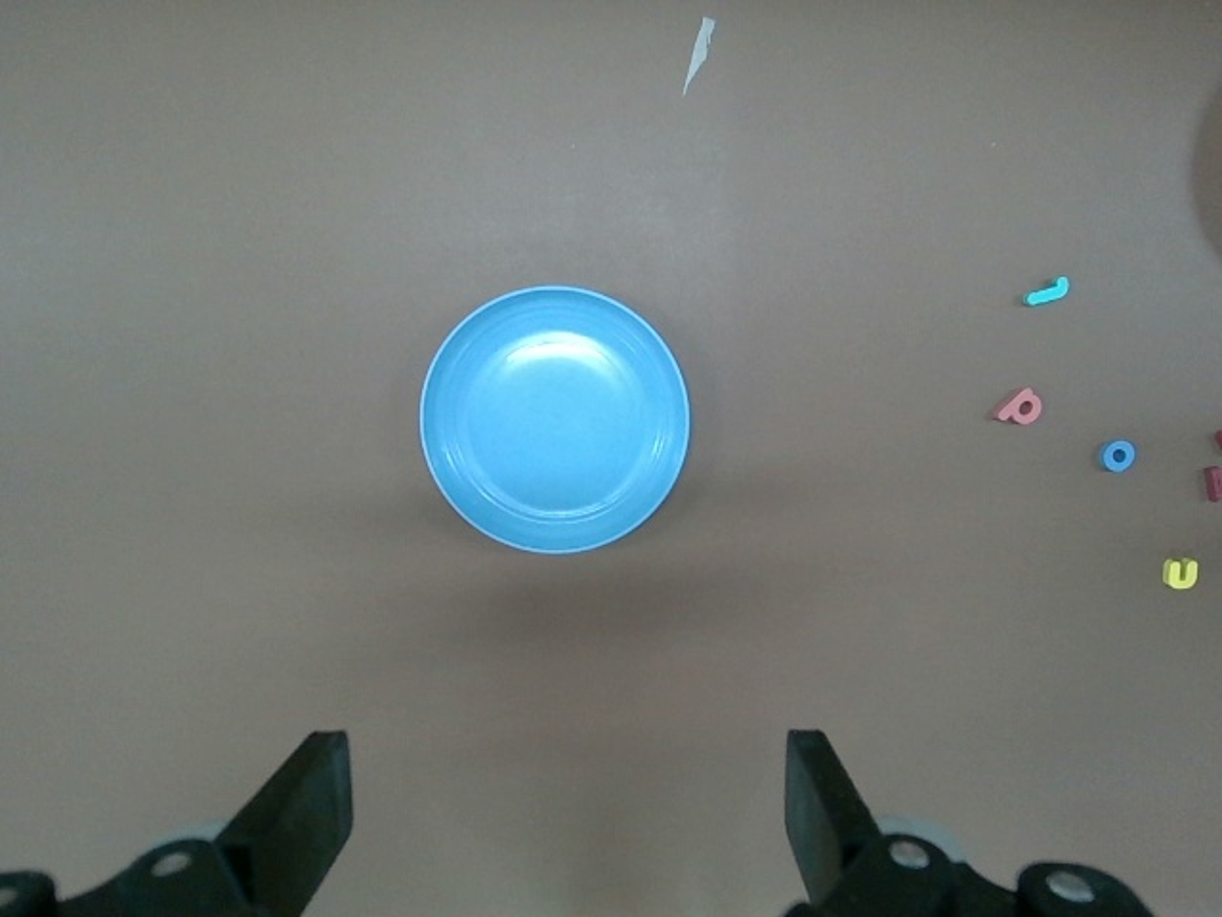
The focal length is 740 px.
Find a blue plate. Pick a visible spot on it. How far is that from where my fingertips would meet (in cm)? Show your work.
Where the fingertips would meet: at (570, 746), depth: about 16.4 cm
Blue plate: at (554, 402), depth: about 55.8 cm
Forward = object depth - fingertip depth = 55.8 - 16.4 = 39.4 cm
Right of the fingertips: about -3.6 cm
Down from the fingertips: about -11.1 cm
Total distance = sqrt(forward^2 + right^2 + down^2) = sqrt(39.4^2 + (-3.6)^2 + (-11.1)^2) = 41.1 cm
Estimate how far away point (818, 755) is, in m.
0.135
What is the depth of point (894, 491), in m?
0.586
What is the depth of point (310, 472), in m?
0.567
